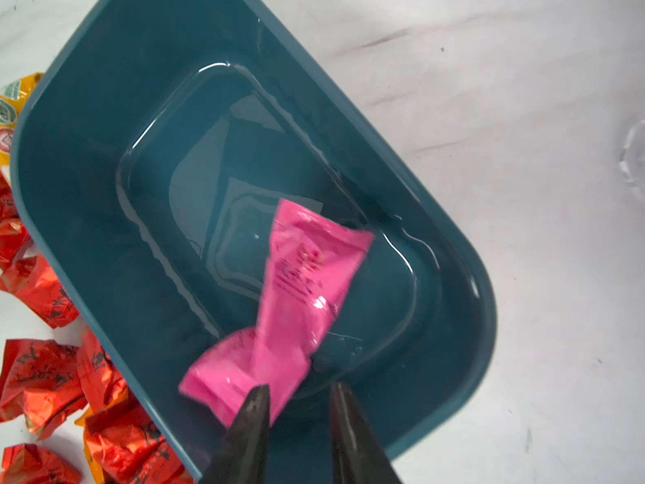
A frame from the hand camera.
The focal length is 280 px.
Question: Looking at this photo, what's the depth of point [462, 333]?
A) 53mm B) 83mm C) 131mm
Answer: C) 131mm

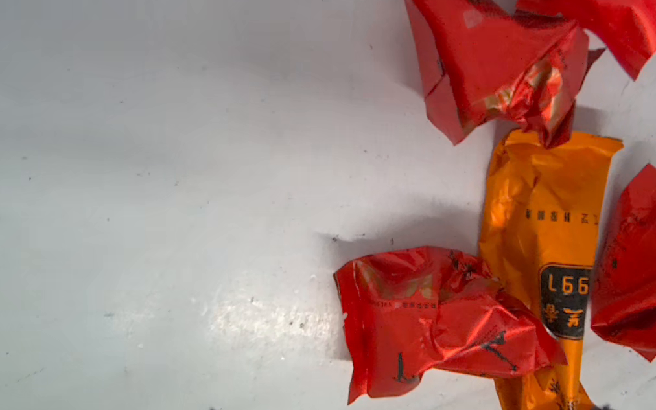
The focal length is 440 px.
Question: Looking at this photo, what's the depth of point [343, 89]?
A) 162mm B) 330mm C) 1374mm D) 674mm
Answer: A) 162mm

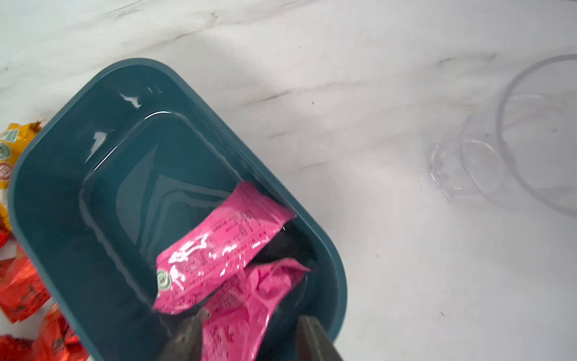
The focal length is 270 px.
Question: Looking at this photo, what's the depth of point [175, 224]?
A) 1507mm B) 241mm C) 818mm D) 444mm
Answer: B) 241mm

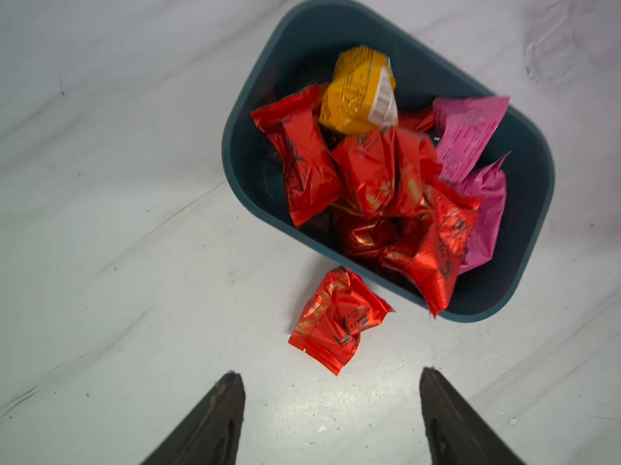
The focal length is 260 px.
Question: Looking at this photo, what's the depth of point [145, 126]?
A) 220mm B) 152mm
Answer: A) 220mm

